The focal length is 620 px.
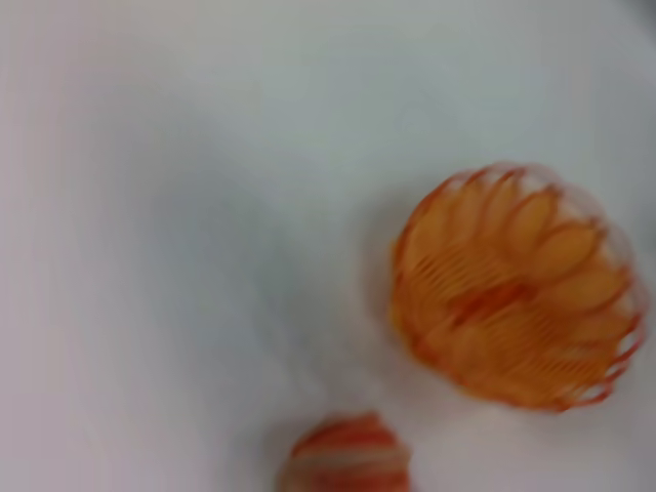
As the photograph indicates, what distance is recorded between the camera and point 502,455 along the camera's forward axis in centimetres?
32.8

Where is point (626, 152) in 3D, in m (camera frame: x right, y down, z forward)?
(0.260, -0.082, 0.536)

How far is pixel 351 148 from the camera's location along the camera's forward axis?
376 mm

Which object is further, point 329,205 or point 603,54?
point 603,54

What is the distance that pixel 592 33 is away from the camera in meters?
0.61

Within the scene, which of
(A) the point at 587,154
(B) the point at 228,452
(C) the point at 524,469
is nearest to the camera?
(B) the point at 228,452

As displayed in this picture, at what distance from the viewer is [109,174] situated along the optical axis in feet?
0.95

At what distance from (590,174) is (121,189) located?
0.37m

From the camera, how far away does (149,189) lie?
29.7 cm

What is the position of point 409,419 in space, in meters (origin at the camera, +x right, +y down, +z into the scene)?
(0.044, 0.085, 0.311)

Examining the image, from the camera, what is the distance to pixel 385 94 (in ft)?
1.36

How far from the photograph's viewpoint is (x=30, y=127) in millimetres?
282

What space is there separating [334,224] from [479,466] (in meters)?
0.14

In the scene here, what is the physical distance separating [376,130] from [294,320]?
14.9 cm

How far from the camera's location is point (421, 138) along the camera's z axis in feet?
1.35

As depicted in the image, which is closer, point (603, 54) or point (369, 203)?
point (369, 203)

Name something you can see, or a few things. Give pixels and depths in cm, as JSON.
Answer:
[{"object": "basket", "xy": [513, 297], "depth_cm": 37.4}, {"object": "bread", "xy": [349, 455], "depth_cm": 25.0}]

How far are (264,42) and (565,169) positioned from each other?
0.25 m
